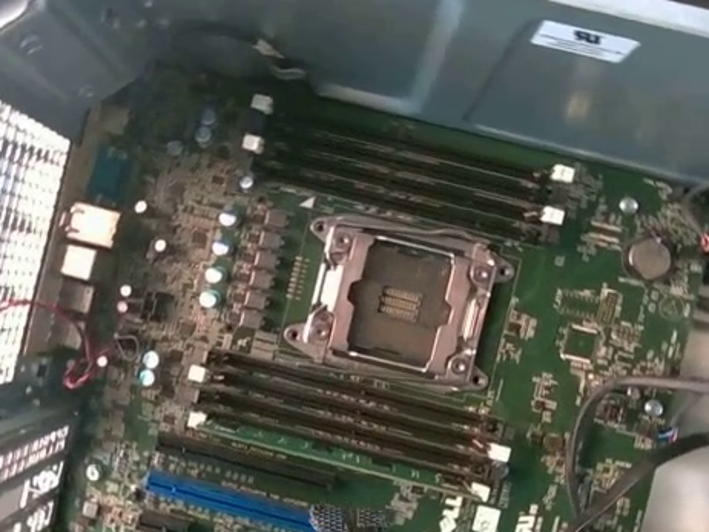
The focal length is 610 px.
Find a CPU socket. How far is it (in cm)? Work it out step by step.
Pixel: (402, 290)
Edges: (317, 280), (482, 322)
Span in the image = sqrt((482 - 317)^2 + (322 - 280)^2) = 170 px
True span ≈ 8.5 cm
Distance = focal length * true span / span in the image = 610 * 8.5 / 170 = 30.5 cm
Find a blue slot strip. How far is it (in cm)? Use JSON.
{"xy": [204, 495], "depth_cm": 30.1}
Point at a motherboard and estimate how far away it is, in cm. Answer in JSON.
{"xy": [364, 308], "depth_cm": 30.5}
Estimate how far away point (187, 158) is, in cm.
31.2
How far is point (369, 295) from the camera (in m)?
0.305
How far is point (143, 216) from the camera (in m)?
0.313
